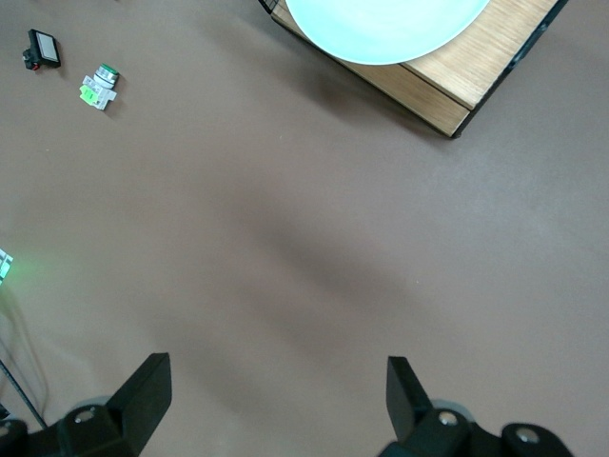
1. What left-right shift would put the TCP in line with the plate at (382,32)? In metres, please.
0.077 m right, approximately.
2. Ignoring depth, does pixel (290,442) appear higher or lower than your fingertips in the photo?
In the photo, pixel (290,442) appears lower than the fingertips.
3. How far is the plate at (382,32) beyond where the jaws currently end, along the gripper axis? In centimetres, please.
That'd be 17.5 cm.
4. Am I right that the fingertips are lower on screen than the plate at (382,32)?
Yes.
